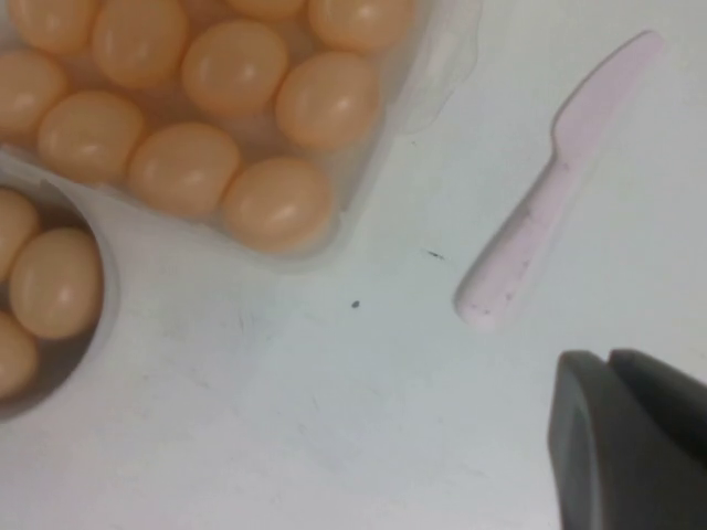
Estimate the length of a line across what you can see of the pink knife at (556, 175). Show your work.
Physical span ≈ 16.7 cm
Edges: (473, 323), (635, 36)
Span in pixels = √((635 - 473)² + (323 - 36)²) = 330 px
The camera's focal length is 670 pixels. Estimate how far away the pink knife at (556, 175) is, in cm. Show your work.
Distance = focal length × physical span / span in pixels = 670 × 16.7 / 330 = 33.9 cm
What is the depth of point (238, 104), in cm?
30.9
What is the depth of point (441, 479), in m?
0.328
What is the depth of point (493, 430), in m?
0.328
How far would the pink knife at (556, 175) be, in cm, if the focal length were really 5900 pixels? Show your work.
Distance = focal length × physical span / span in pixels = 5900 × 16.7 / 330 = 298.6 cm
